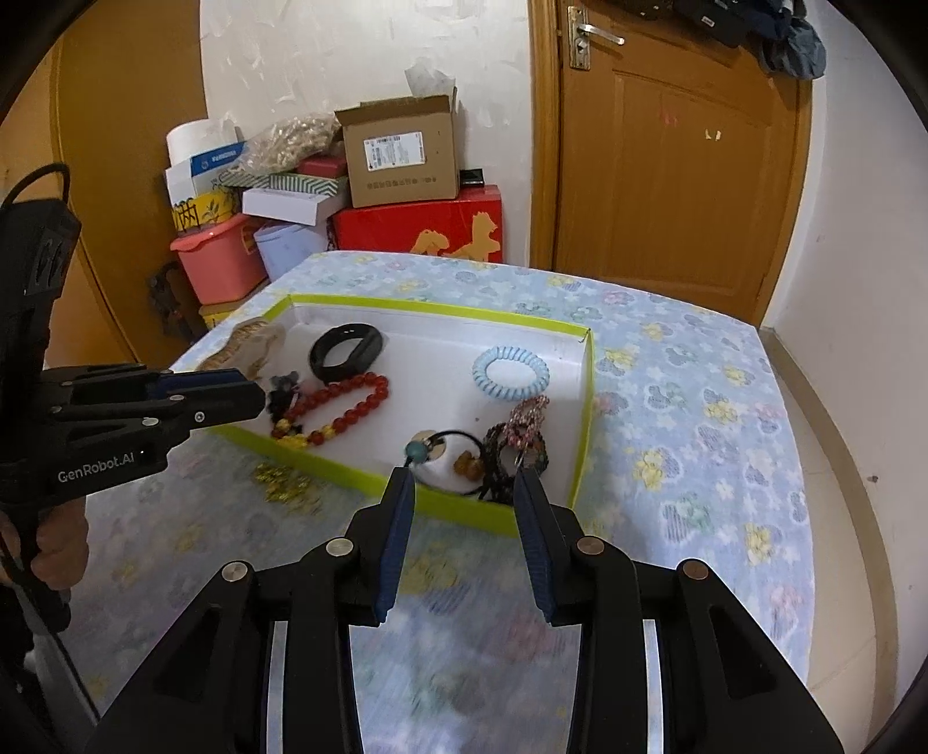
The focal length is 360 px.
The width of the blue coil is six centimetres.
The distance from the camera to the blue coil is twenty-four centimetres.
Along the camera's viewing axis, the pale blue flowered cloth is nineteen centimetres out.
